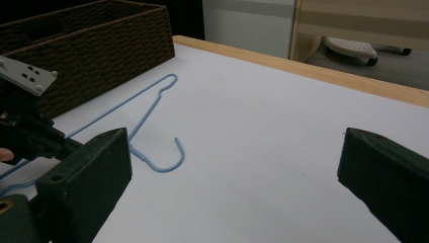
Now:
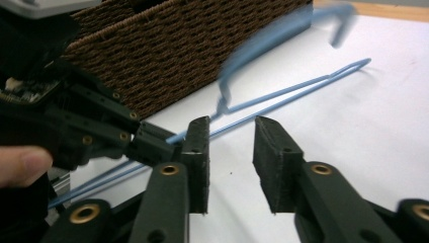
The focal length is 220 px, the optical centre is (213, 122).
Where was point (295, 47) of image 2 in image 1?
[163, 69]
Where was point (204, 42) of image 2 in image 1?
[92, 65]
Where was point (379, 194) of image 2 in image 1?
[183, 139]
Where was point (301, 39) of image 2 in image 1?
[167, 64]
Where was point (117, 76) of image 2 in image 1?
hidden
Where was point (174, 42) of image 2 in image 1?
[67, 64]
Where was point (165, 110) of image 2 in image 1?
[62, 115]
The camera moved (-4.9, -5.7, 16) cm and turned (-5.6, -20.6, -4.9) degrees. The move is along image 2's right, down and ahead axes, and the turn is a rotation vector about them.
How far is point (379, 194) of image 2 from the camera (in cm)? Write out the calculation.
In image 1: (183, 139)
Lens distortion: small
Without the rotation = (183, 139) rotated by (5.6, 20.6, 4.9) degrees = (263, 118)
Parallax in x = 263 - 379 = -116 px
Pixels from centre = 263 - 213 = 50 px
Depth = (focal length * move right - pixels from centre * move ahead) / parallax = (220 * (-4.9) - 50 * 16) / (-116) = (-1078 - 800) / (-116) = -1878 / (-116) = 16.2 cm
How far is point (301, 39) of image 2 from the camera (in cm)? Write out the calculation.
In image 1: (167, 64)
Lens distortion: small
Without the rotation = (167, 64) rotated by (5.6, 20.6, 4.9) degrees = (253, 40)
Parallax in x = 253 - 301 = -48 px
Pixels from centre = 253 - 213 = 40 px
Depth = (focal length * move right - pixels from centre * move ahead) / parallax = (220 * (-4.9) - 40 * 16) / (-48) = (-1078 - 640) / (-48) = -1718 / (-48) = 35.8 cm
